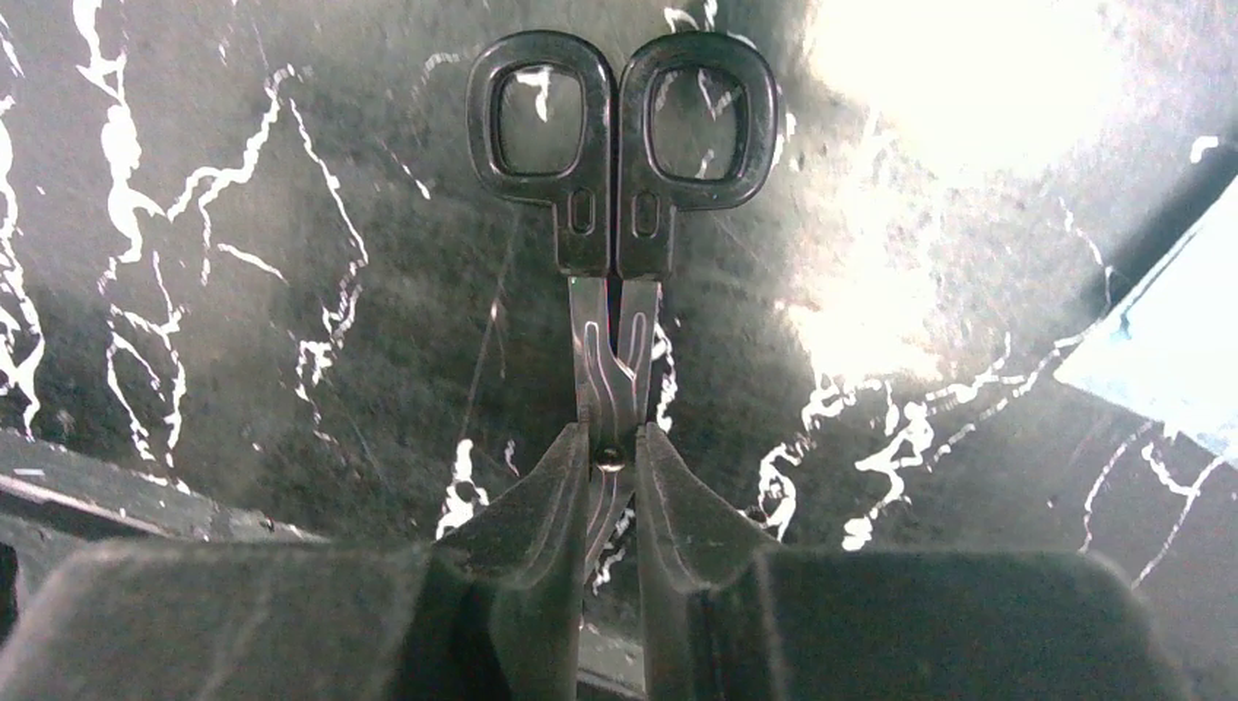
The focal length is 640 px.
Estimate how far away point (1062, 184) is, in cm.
12.3
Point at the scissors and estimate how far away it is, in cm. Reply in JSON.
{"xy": [616, 200], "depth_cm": 13.2}
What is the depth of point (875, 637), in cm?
3.0
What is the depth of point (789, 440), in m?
0.148
